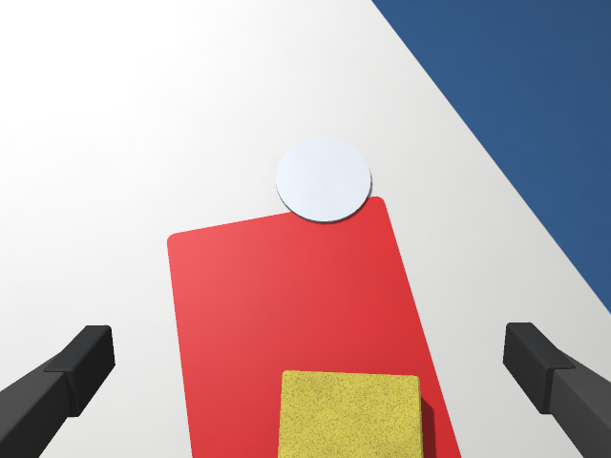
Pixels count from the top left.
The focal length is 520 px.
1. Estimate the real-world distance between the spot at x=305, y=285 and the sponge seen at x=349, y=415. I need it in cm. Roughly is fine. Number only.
13
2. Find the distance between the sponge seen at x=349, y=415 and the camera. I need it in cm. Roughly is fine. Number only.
40
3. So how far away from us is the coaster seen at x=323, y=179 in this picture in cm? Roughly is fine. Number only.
52
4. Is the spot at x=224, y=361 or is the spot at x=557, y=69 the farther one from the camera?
spot at x=557, y=69
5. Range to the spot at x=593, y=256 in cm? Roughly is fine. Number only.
129
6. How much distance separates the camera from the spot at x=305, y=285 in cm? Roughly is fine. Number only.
48
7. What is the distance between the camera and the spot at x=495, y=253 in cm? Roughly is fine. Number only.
50
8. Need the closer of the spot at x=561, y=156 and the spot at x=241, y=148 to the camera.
spot at x=241, y=148
